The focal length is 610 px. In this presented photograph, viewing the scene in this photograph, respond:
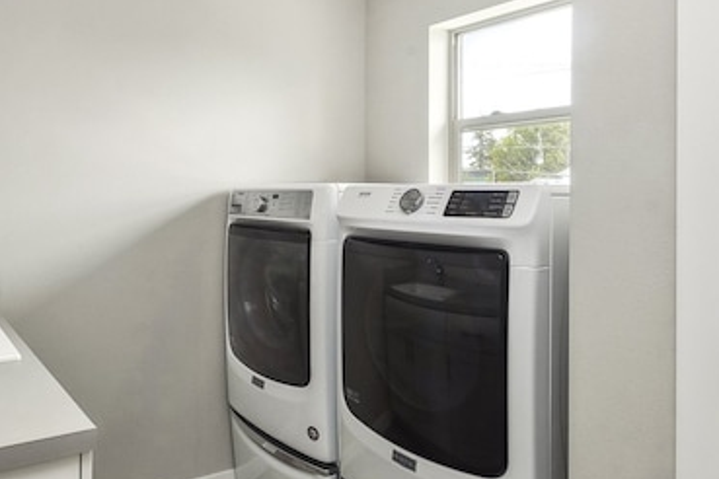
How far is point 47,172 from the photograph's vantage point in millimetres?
2228

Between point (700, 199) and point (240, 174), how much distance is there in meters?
2.01

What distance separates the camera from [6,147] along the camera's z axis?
2132 millimetres

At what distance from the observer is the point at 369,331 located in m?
1.87

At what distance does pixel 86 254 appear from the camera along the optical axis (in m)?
2.34

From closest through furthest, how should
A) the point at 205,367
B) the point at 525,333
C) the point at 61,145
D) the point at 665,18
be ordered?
the point at 665,18 → the point at 525,333 → the point at 61,145 → the point at 205,367

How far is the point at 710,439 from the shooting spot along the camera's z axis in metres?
1.12

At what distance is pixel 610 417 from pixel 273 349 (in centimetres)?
130

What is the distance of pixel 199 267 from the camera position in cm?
266

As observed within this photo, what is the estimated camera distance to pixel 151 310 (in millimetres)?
2525

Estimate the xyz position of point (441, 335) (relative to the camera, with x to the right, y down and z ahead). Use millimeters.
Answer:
(204, 251, 1630)

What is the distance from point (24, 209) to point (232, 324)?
0.96 meters

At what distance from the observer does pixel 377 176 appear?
10.5 feet

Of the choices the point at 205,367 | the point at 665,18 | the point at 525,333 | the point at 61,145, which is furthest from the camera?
the point at 205,367

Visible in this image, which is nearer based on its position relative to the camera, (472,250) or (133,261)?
(472,250)

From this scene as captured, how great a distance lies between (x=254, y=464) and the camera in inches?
98.1

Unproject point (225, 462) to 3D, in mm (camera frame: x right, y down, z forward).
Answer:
(-627, 1029, 2755)

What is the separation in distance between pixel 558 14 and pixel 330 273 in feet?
4.80

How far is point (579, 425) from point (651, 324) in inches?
11.0

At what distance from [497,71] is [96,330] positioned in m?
2.08

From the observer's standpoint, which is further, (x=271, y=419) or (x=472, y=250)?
(x=271, y=419)

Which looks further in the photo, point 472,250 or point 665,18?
point 472,250

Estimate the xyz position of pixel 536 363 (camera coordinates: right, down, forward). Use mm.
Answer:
(392, 280, 1449)
